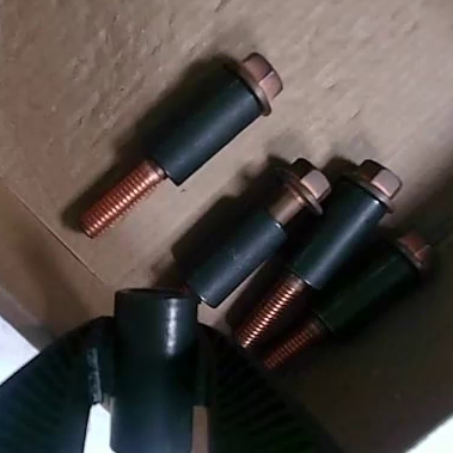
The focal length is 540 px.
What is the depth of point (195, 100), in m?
0.157
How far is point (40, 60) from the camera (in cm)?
15.6
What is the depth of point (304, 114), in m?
0.169
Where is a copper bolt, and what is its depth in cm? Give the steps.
Location: (144, 178)
Endpoints: (84, 231), (158, 166)
Apparent span = √((158 − 84)² + (231 − 166)²) = 98 px
Physical span ≈ 3.0 cm
Depth = focal length × physical span ÷ apparent span = 540 × 3.0 ÷ 98 = 16.5 cm
